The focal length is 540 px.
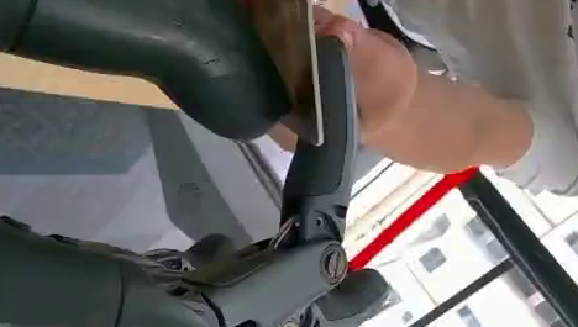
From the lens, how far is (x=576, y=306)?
2893 mm

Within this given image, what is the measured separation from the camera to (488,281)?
3.476m

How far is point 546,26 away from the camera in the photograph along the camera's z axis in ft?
2.459

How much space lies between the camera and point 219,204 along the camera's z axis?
139.6 centimetres

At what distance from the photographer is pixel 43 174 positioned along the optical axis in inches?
73.16

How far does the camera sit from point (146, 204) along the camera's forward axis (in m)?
2.471

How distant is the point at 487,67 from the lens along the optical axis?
2.716ft

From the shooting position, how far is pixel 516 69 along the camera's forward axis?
2.574ft

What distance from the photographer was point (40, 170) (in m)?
1.830
